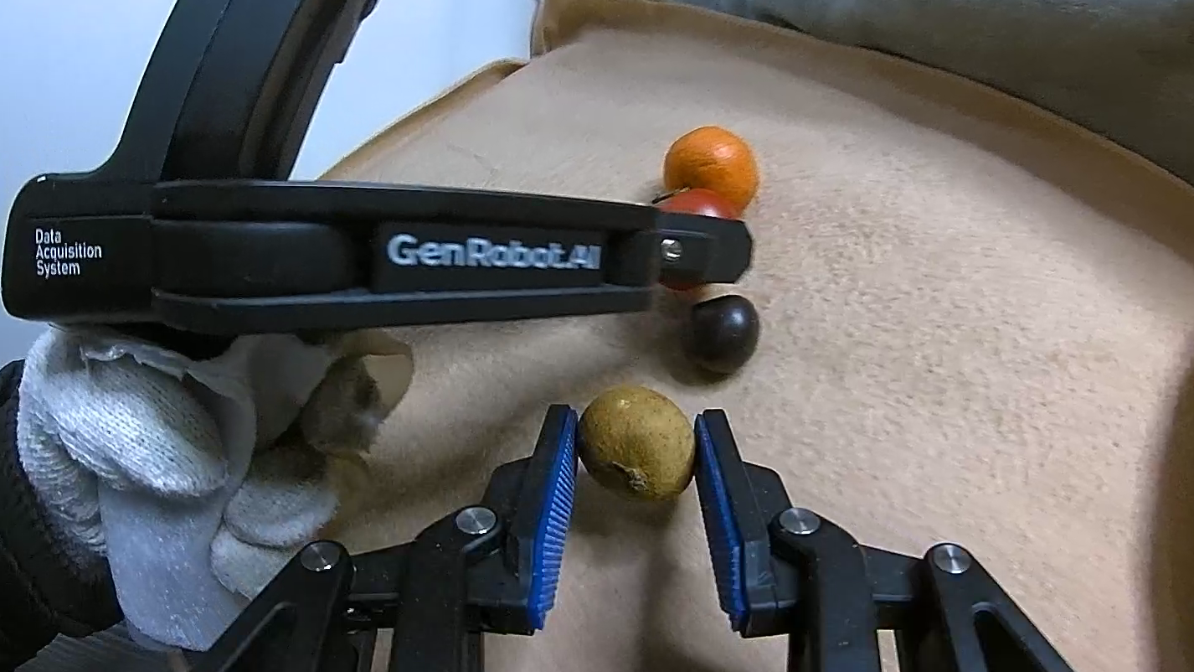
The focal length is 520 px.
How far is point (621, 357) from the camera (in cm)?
16.9
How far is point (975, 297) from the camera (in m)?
0.146
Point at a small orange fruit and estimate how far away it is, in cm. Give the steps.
Position in the image: (711, 158)
Endpoints: (668, 150), (759, 180)
Apparent size = √((759 - 668)² + (180 - 150)²) = 96 px
Actual size ≈ 3.6 cm
Depth = focal length · actual size / apparent size = 520 · 3.6 / 96 = 19.5 cm
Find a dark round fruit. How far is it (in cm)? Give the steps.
Position in the image: (725, 325)
Endpoints: (722, 296), (722, 374)
Apparent size = 374 - 296 = 78 px
Actual size ≈ 2.3 cm
Depth = focal length · actual size / apparent size = 520 · 2.3 / 78 = 15.3 cm
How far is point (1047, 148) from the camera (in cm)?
17.0
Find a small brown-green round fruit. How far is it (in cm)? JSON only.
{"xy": [636, 442], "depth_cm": 10.6}
